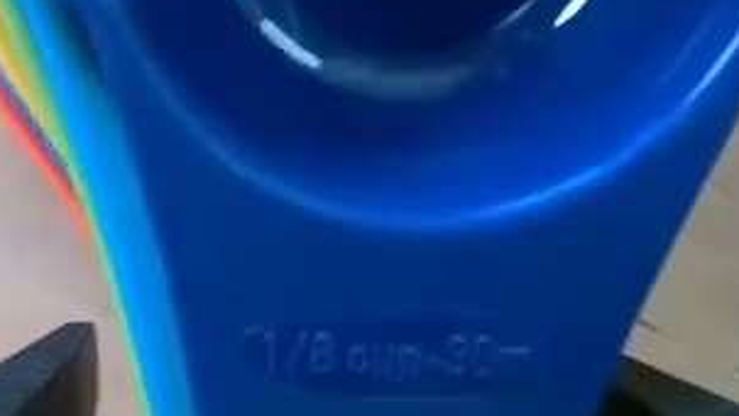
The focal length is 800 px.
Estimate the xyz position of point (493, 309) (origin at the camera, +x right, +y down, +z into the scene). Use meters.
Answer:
(0.010, 0.009, 0.069)

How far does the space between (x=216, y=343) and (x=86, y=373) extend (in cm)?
3.4

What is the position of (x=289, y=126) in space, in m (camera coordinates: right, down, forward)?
(-0.007, -0.007, 0.066)

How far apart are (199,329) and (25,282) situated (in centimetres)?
8.9

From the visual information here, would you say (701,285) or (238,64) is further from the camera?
(701,285)

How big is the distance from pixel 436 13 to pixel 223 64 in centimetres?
2.3

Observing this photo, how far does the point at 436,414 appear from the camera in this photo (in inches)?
2.90

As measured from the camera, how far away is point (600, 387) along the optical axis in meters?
0.08

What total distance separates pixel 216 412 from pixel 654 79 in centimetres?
4.6

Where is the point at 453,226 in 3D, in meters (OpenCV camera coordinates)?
(0.006, 0.001, 0.065)

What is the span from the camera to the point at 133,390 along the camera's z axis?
151 millimetres

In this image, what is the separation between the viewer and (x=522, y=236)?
0.07 m

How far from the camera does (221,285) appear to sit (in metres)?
0.07

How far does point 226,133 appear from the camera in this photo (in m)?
0.06

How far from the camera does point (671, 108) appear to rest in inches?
2.55

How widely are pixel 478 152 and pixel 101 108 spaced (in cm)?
3.2

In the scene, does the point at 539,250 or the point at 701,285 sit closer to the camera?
the point at 539,250

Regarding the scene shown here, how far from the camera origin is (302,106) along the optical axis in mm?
68

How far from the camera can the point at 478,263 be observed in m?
0.07

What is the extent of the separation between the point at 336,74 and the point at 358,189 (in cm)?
1.2

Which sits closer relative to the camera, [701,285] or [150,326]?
[150,326]
